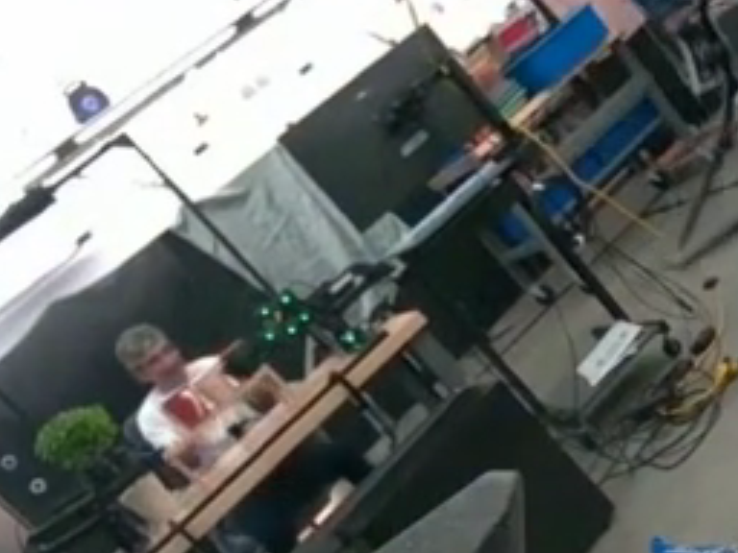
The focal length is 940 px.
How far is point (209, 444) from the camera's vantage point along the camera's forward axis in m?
3.165

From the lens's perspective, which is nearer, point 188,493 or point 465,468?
point 465,468

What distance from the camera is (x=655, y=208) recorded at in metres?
5.133

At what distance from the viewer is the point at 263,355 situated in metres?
3.300

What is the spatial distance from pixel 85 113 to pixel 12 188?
0.452 m

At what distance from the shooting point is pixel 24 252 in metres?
4.365

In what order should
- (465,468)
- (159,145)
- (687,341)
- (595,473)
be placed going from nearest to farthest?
(465,468) < (595,473) < (687,341) < (159,145)

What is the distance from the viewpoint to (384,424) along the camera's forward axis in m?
3.027

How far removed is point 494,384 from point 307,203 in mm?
1355

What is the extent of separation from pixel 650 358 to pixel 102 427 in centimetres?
199.0

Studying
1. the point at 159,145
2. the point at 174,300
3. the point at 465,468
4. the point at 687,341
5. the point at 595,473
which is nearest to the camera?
the point at 465,468

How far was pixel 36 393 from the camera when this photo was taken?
12.536 ft

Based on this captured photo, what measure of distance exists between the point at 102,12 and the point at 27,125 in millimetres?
611

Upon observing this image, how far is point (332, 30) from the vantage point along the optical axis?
505.4 centimetres

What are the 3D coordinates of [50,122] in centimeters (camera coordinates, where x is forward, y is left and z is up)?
(460.7, 135.1, 66.5)

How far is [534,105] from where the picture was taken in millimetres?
4736

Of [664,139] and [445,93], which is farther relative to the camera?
[664,139]

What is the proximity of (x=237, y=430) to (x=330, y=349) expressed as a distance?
394 millimetres

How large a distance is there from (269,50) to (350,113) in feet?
4.829

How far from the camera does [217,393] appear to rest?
3227 millimetres

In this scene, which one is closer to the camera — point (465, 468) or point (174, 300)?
point (465, 468)

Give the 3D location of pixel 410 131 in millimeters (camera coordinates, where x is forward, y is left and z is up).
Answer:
(3651, -172, 548)

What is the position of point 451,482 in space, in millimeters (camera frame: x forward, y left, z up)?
(2565, -226, -567)
